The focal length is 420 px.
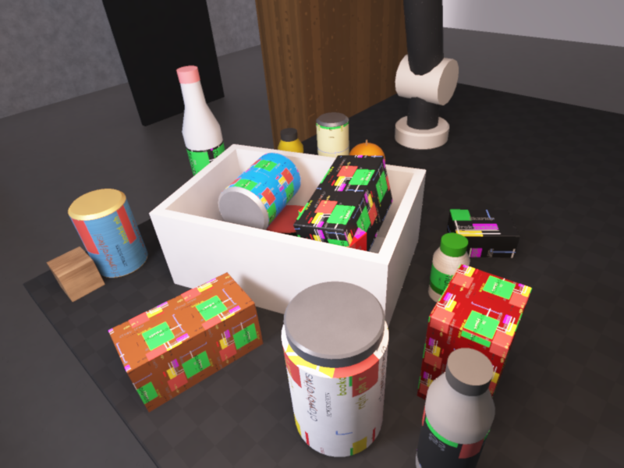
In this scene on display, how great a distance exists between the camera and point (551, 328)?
0.492 metres

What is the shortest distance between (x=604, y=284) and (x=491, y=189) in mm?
246

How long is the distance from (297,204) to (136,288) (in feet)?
0.873

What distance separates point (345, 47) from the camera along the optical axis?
1580 millimetres

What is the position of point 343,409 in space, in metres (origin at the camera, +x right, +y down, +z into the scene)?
(0.025, 0.141, 0.338)

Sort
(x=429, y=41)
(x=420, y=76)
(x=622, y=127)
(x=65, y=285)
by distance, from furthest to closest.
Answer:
(x=622, y=127) → (x=420, y=76) → (x=429, y=41) → (x=65, y=285)

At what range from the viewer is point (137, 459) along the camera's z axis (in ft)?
3.668

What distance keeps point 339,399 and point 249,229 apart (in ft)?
0.730

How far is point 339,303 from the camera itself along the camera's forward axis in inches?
13.50

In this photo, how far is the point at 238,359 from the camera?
0.486 m

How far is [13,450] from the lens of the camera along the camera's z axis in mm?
1160

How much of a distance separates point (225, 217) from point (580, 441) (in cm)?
45.1

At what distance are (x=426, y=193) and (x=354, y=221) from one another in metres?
0.323

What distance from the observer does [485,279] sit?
1.282 ft

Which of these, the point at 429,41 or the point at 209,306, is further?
the point at 429,41

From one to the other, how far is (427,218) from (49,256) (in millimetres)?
1775

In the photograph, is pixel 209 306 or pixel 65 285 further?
pixel 65 285

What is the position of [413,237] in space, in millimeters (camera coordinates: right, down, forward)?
(139, 5, 578)

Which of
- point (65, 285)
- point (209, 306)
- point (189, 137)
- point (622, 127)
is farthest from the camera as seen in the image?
point (622, 127)

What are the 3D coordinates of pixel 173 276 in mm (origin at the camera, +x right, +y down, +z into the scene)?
(-192, 59, 585)

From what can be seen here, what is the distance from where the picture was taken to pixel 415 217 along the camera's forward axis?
55.1 cm

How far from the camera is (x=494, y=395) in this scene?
0.431 meters

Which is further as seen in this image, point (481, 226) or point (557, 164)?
point (557, 164)
